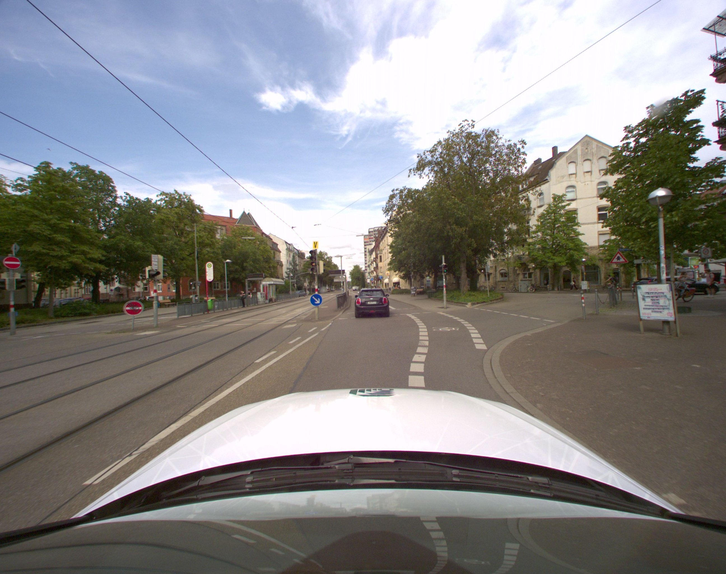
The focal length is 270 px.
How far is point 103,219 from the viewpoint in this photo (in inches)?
1007

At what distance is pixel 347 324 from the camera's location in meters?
11.1

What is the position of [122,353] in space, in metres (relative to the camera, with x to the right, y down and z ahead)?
(-6.73, 1.84, 7.45)

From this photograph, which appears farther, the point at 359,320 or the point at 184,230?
the point at 184,230

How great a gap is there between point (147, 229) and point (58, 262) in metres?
11.8

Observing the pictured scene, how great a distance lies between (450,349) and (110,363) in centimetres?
794

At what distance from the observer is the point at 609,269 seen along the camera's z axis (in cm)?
3612

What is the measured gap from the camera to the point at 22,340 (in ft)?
39.0

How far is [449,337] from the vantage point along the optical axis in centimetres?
782

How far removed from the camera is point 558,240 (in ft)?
106

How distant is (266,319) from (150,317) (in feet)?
42.7

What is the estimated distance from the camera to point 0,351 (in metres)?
8.62

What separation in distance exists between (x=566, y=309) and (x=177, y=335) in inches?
691

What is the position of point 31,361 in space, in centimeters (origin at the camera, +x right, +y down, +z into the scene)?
(-846, 189, 683)

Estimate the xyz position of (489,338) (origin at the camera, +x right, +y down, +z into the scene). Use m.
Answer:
(3.43, 1.47, 7.67)

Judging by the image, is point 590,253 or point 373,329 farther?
point 590,253

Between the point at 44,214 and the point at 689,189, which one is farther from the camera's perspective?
the point at 44,214

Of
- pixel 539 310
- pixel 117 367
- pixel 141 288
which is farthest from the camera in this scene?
pixel 141 288

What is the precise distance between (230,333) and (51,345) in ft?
17.7

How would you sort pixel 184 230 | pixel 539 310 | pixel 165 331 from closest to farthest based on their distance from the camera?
1. pixel 165 331
2. pixel 539 310
3. pixel 184 230

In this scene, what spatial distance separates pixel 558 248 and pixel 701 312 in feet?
86.8

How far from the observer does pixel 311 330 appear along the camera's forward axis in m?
9.83

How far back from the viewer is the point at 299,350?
6677mm
